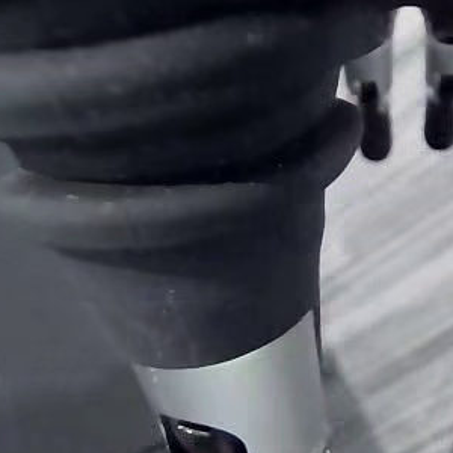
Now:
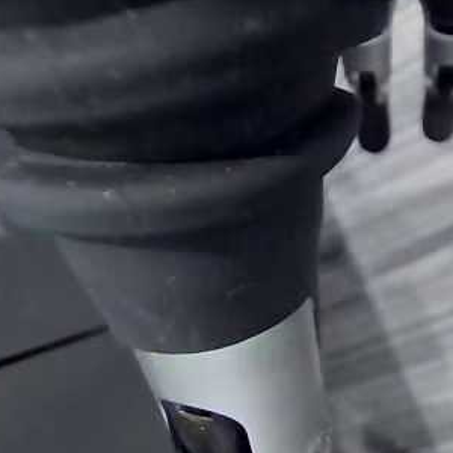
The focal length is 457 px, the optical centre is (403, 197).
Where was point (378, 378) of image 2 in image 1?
out of view
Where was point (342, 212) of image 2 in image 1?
[334, 331]
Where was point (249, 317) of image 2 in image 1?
on the gripper
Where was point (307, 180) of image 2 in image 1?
on the gripper
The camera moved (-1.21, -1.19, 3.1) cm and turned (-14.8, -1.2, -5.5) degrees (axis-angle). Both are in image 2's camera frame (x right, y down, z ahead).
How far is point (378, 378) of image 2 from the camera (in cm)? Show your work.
In image 1: out of view, so can't triangulate
Estimated depth: about 66.1 cm
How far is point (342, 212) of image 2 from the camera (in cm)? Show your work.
In image 1: (334, 331)
Lens distortion: small
Without the rotation = (334, 331) rotated by (14.8, 1.2, 5.5) degrees = (340, 203)
Disparity in y = 203 - 212 = -9 px, too small to triangulate
Estimated depth: about 64.5 cm
